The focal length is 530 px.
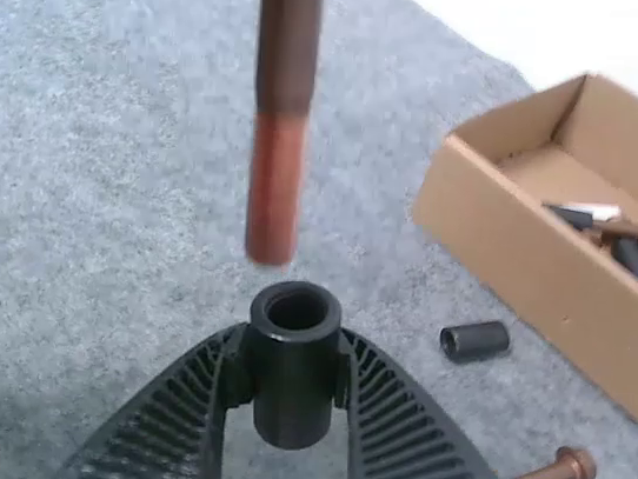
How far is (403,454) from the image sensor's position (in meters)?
0.087

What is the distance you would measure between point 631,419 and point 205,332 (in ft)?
0.773

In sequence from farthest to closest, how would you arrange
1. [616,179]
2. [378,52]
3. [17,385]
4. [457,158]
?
[378,52] > [616,179] > [457,158] > [17,385]

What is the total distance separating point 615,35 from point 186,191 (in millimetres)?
377

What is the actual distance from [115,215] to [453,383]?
21.3 cm

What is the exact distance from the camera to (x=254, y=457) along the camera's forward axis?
0.784ft

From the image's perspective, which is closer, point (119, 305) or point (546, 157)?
point (119, 305)

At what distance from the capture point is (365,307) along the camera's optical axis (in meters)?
0.304

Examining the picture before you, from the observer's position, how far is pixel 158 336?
268mm

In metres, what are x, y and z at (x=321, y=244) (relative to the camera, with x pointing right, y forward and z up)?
(0.002, 0.328, -0.003)

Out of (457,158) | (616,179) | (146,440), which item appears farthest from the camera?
(616,179)

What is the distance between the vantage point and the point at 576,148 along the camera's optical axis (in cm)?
43.8

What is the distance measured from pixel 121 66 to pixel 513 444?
36.8 cm

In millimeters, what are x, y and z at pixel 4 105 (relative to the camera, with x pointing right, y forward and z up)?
(-208, 354, 89)

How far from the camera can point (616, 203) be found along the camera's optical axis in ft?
1.353

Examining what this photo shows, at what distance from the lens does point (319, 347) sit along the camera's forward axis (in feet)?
0.374

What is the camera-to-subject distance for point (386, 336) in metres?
0.294

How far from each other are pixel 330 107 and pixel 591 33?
0.790ft

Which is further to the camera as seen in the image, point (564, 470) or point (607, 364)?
point (607, 364)

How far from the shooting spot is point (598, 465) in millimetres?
269

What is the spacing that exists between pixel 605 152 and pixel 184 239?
0.333 m

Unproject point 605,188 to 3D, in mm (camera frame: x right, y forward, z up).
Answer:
(227, 421, 40)

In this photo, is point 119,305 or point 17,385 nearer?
point 17,385
